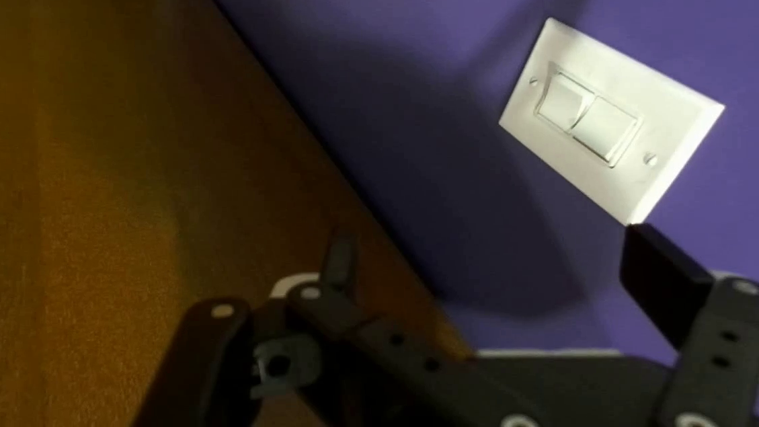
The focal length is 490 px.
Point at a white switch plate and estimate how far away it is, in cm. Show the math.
Location: (678, 113)
Endpoints: (573, 184), (637, 61)
Apparent span = √((637 − 573)² + (184 − 61)²) = 139 px
Real span ≈ 7.9 cm
Depth = focal length × real span ÷ apparent span = 490 × 7.9 ÷ 139 = 27.8 cm
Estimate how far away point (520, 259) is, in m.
0.359
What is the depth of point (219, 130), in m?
0.511
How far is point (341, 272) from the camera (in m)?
0.129
